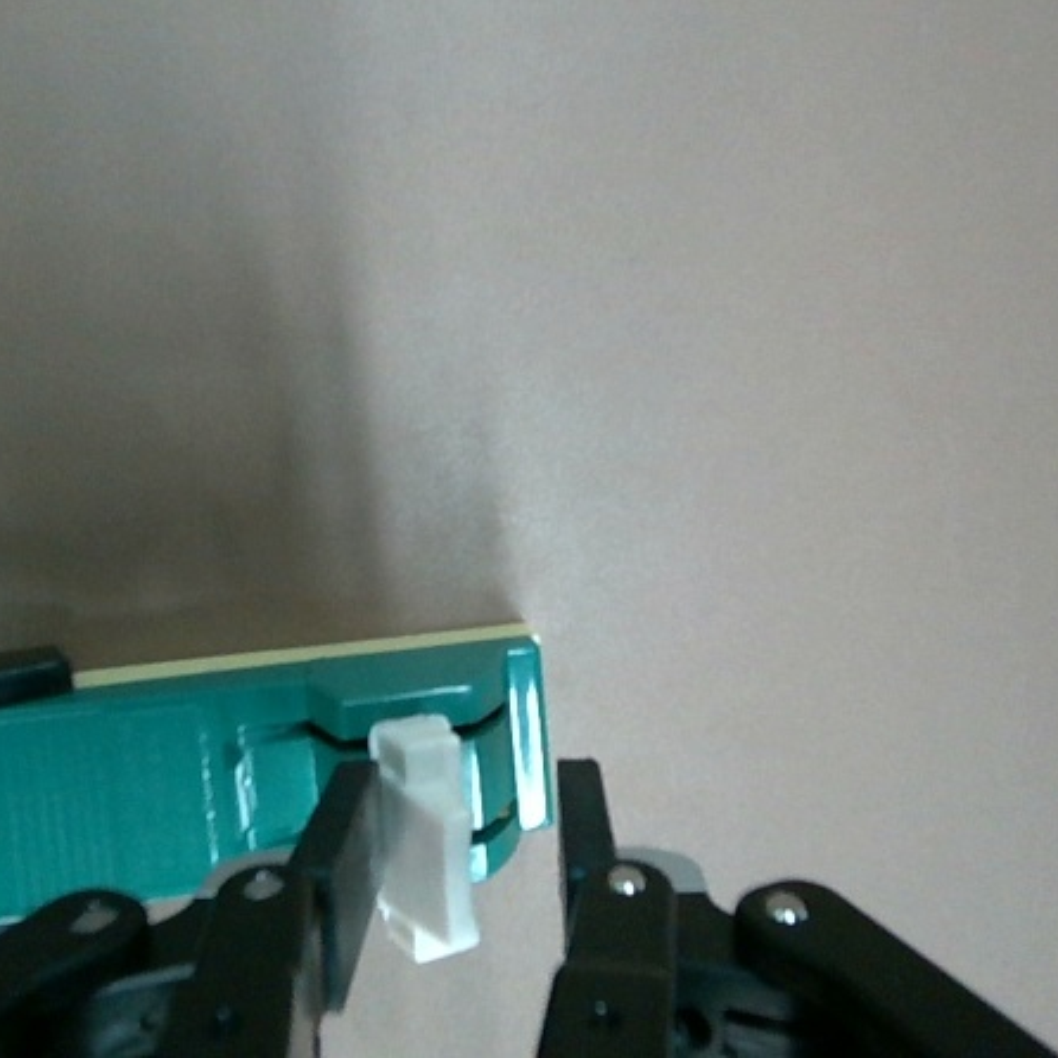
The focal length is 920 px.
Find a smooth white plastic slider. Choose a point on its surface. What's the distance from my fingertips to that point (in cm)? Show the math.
Where the fingertips would meet: pixel (465, 826), depth ~ 16.4 cm
Smooth white plastic slider: pixel (416, 750), depth ~ 16.1 cm
Ahead = object depth - fingertip depth = 16.1 - 16.4 = -0.3 cm
Right of the fingertips ~ -0.8 cm
Down from the fingertips ~ -1.4 cm
Total distance = sqrt(ahead**2 + right**2 + down**2) = sqrt((-0.3)**2 + (-0.8)**2 + (-1.4)**2) = 1.6 cm
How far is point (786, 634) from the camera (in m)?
0.245
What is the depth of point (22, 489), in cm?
20.7
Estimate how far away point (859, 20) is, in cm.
24.1
